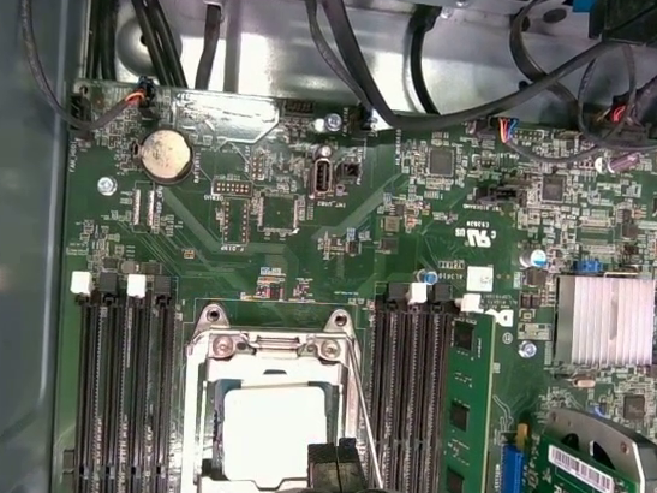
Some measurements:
Input: If the photo were flipped upside down, which of the finned heatsink or the expansion card near (597, 486) would end up nearer the bottom edge?
Output: the finned heatsink
Input: The finned heatsink should sit in the middle of the final image. Adding canvas is not allowed, only trimming: which side, left or right?
Output: left
